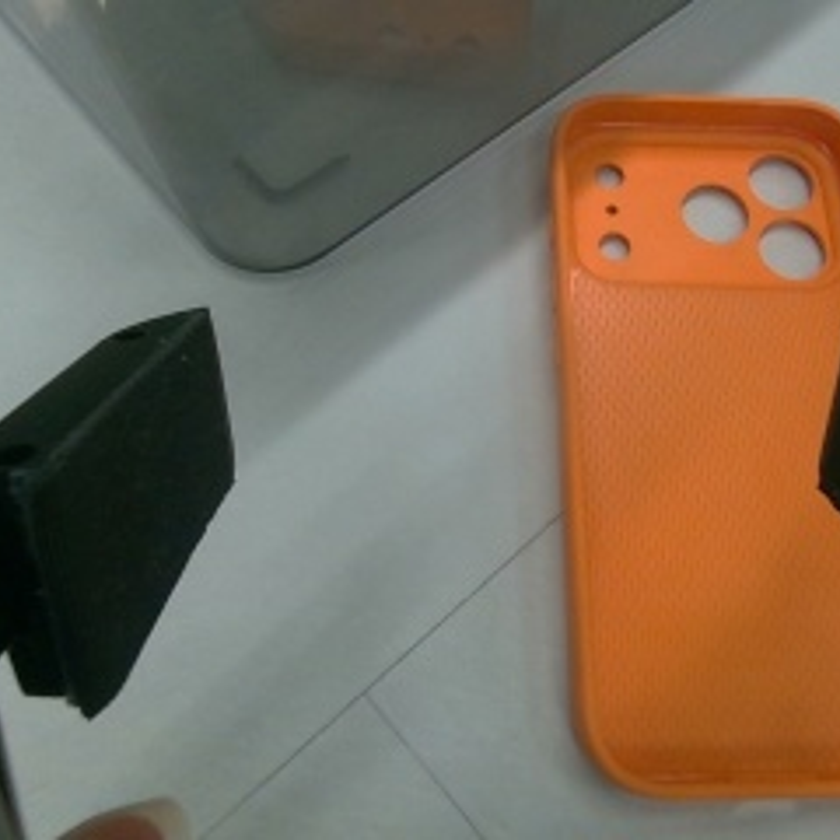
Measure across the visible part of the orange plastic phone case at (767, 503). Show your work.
Real span ~ 15.6 cm
Edge pixels: (750, 103), (780, 792)
Span in the image = sqrt((780 - 750)**2 + (792 - 103)**2) = 690 px
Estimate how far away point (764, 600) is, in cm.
15.4
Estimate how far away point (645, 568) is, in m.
0.155
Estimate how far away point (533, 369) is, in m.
0.172
